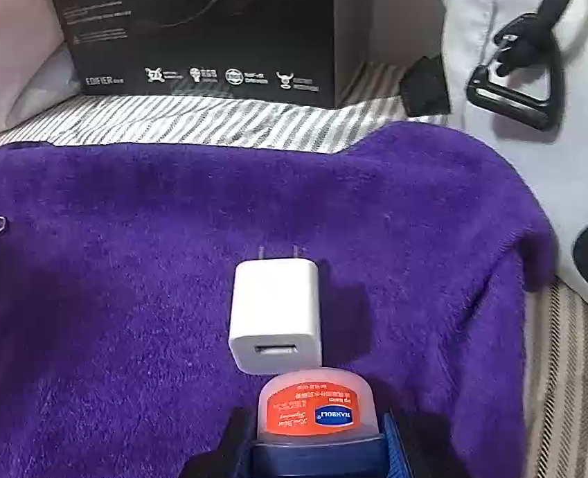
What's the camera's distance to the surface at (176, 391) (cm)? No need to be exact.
Roughly 13 cm.
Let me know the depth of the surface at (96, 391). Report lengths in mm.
The depth is 135 mm.
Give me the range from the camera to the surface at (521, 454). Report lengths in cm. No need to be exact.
About 8 cm.
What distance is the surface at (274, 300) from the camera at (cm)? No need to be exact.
The surface at (274, 300) sits about 13 cm away.
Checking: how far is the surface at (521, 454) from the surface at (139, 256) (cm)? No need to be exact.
Roughly 16 cm.
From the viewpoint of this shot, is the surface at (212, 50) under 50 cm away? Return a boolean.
true
